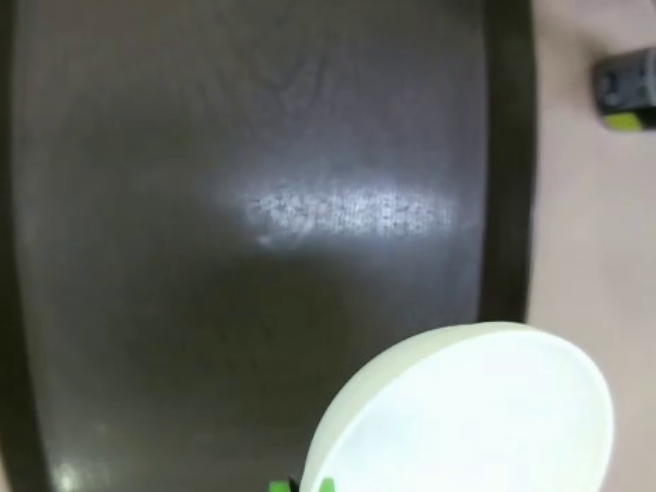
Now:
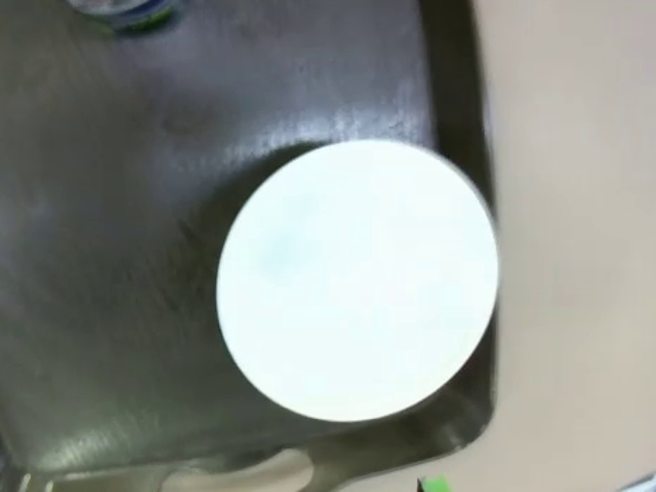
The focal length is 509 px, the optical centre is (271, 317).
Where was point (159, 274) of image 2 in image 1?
[236, 368]
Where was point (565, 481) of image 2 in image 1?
out of view
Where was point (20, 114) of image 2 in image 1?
[136, 207]
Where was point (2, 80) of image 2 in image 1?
[123, 171]
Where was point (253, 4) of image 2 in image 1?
[356, 151]
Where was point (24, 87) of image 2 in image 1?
[144, 183]
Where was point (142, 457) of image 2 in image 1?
out of view
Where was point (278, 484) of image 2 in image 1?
out of view
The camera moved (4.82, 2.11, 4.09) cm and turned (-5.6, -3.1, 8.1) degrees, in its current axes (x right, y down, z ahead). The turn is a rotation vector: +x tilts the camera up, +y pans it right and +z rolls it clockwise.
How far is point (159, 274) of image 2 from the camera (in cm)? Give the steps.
In image 1: (236, 368)
Lens distortion: small
Without the rotation = (236, 368) rotated by (5.6, 3.1, -8.1) degrees = (268, 321)
Parallax in x = 268 - 159 = 109 px
Pixels from centre = 268 - 271 = -3 px
Depth = (focal length · move right - pixels from centre · move ahead) / parallax = (509 · 4.82 - (-3) · 4.09) / 109 = (2453.38 - (-12.27)) / 109 = 2465.65 / 109 = 22.6 cm
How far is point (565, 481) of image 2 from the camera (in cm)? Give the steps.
In image 1: out of view, so can't triangulate
Depth ≈ 35.7 cm
